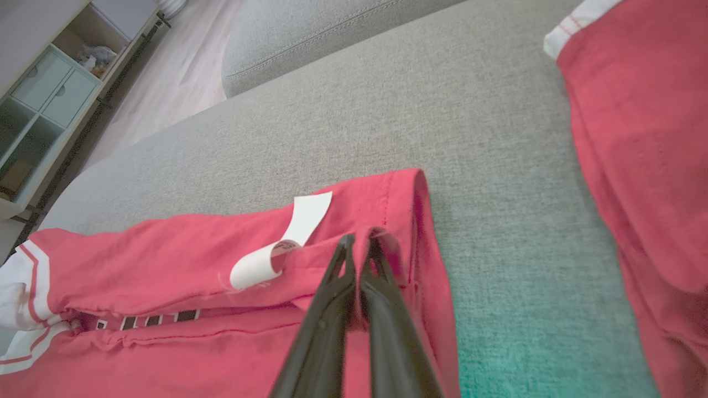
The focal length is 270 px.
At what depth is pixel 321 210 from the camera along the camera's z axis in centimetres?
13.5

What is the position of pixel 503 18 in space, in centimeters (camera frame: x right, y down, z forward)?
(10.3, -14.1, 18.3)

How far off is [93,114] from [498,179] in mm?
2881

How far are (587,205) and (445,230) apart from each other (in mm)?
56

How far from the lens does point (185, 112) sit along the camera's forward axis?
4.314ft

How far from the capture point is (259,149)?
218 millimetres

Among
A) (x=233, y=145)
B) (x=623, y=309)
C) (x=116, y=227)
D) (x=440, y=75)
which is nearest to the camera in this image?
(x=623, y=309)

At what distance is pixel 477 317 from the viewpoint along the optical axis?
10.7 centimetres

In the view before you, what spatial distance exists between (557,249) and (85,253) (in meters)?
0.328

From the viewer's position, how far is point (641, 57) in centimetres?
9.8

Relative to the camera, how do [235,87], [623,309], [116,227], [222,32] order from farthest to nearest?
[222,32], [235,87], [116,227], [623,309]

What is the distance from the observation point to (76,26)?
6.156 feet

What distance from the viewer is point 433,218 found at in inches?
5.17

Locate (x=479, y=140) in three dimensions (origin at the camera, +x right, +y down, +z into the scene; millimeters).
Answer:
(65, -42, 140)

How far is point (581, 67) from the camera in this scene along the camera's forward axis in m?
0.119

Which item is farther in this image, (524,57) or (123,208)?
(123,208)

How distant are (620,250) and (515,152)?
2.30 inches

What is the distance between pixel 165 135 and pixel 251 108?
6.74 inches

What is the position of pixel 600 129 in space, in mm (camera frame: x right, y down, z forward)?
(96, -36, 102)

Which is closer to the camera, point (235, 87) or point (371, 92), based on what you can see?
point (371, 92)

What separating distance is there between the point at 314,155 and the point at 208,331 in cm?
12.5

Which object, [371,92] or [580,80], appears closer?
[580,80]

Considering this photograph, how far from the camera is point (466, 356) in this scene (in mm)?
104
